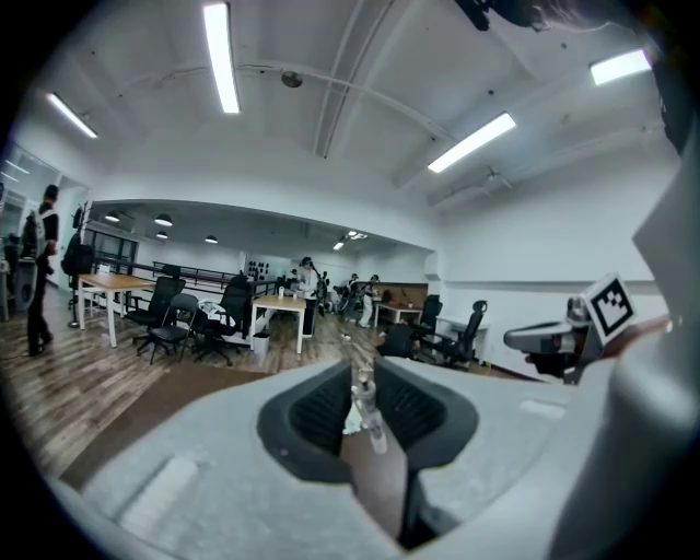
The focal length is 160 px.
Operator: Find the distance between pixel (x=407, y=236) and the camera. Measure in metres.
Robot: about 3.133 metres
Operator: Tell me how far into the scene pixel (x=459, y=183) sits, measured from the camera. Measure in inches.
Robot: about 100.2 inches
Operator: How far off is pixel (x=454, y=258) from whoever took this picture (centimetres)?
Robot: about 310.1 centimetres
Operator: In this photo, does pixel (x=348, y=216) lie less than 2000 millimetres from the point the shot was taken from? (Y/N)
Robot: N
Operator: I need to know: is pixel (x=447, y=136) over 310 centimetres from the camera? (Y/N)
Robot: N
